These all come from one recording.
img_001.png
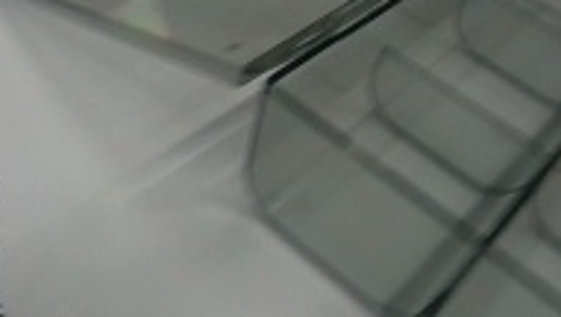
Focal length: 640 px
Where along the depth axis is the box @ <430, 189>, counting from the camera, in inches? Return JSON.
{"result_in": 7.8}
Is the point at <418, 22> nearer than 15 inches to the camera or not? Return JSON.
{"result": true}
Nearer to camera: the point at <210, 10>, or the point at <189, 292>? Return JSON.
{"result": "point at <189, 292>"}
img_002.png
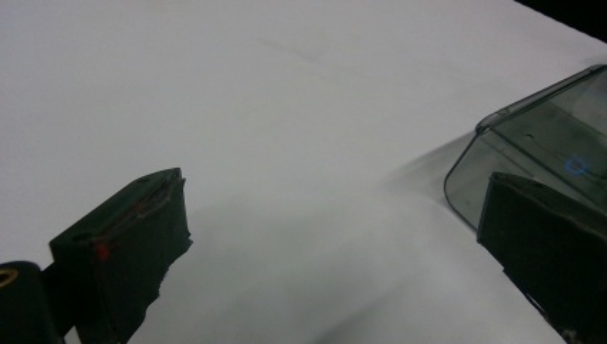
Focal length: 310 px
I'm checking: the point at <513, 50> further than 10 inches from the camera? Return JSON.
{"result": true}
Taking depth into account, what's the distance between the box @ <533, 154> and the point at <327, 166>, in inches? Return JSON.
{"result_in": 6.0}
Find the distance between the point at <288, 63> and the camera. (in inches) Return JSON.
{"result_in": 9.6}
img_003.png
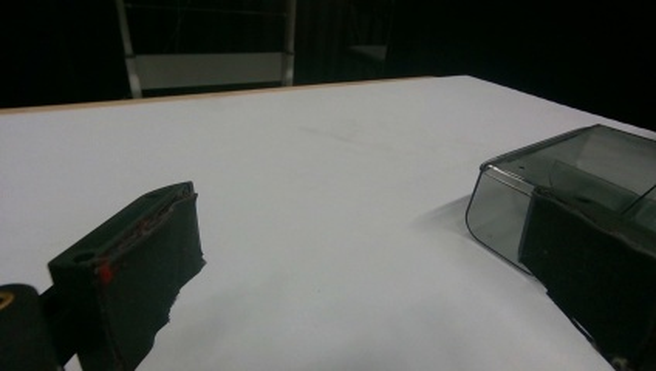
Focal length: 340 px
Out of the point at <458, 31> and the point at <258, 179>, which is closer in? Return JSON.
{"result": "point at <258, 179>"}
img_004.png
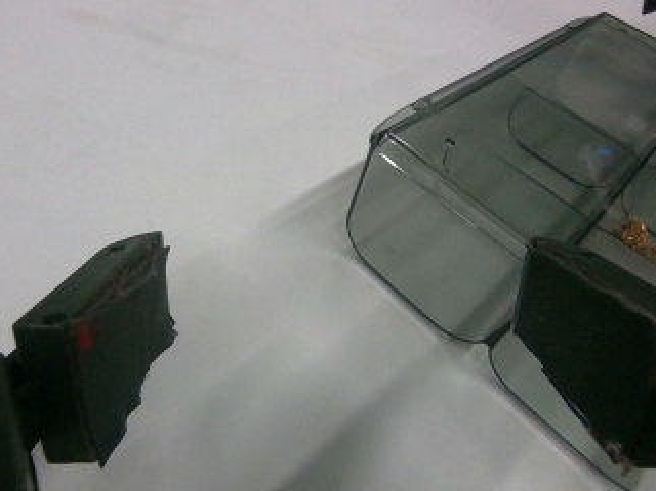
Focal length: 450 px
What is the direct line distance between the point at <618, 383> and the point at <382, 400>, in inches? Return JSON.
{"result_in": 2.8}
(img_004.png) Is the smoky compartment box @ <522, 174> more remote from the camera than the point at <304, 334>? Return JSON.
{"result": true}
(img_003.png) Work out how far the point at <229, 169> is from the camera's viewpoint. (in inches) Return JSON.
{"result_in": 10.2}
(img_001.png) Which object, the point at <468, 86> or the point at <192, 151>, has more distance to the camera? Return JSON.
{"result": "point at <468, 86>"}
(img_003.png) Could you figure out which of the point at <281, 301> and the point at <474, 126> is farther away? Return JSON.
{"result": "point at <474, 126>"}
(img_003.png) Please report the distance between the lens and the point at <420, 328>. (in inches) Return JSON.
{"result_in": 6.1}
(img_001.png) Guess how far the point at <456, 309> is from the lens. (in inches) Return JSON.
{"result_in": 6.8}
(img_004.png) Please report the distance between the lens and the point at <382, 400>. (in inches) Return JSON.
{"result_in": 5.1}
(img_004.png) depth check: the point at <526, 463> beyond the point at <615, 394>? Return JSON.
{"result": true}
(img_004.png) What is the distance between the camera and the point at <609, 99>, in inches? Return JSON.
{"result_in": 9.5}
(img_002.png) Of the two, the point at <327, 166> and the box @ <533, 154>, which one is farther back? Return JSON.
{"result": "box @ <533, 154>"}
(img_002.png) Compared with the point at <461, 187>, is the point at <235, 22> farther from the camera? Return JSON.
{"result": true}
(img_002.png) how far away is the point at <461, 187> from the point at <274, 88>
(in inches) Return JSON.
{"result_in": 5.4}
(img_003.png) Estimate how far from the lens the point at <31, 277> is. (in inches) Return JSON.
{"result_in": 6.1}
